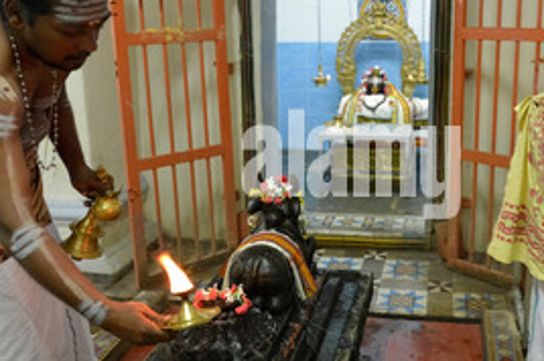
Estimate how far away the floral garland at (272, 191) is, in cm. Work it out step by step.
Edges: (249, 198), (291, 185)
True size ≈ 22.1 cm
Size in pixels = √((291 - 249)² + (198 - 185)²) = 44 px
Focal length ≈ 650 px
Depth = focal length × true size / size in pixels = 650 × 22.1 / 44 = 326.5 cm
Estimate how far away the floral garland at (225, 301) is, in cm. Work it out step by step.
Edges: (193, 295), (251, 303)
True size ≈ 23.0 cm
Size in pixels = √((251 - 193)² + (303 - 295)²) = 59 px
Depth = focal length × true size / size in pixels = 650 × 23.0 / 59 = 253.4 cm
